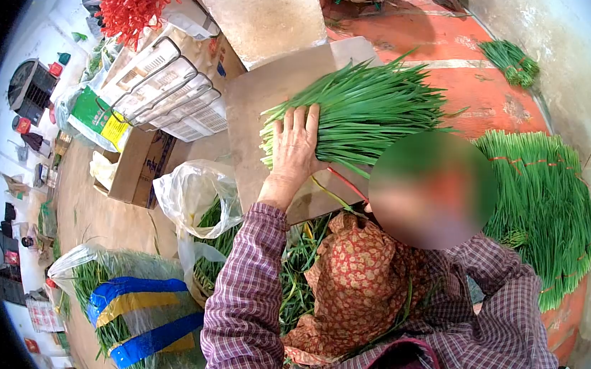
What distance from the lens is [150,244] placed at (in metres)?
0.99

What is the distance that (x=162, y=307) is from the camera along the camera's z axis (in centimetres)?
49.0

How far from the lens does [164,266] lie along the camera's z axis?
672mm

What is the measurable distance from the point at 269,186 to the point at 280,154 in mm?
58

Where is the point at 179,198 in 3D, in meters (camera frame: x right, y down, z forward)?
(-0.266, 0.032, 0.454)

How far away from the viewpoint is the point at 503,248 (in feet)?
0.77

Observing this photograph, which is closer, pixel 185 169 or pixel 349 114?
pixel 349 114

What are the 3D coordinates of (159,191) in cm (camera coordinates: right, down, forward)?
(-31.2, 1.8, 43.0)

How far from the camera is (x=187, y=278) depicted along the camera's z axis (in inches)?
25.27

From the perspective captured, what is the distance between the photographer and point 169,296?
21.86 inches

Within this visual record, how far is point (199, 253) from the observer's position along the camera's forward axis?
25.80 inches

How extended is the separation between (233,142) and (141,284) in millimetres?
520

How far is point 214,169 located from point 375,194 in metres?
0.34

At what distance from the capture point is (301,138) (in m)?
0.35

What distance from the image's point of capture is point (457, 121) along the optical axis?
0.69 meters

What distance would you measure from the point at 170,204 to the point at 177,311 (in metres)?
0.39

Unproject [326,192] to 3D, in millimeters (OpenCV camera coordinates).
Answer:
(60, 16, 421)

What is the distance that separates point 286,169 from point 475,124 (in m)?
0.85

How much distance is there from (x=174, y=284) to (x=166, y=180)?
17.43 inches

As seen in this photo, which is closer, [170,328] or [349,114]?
[349,114]
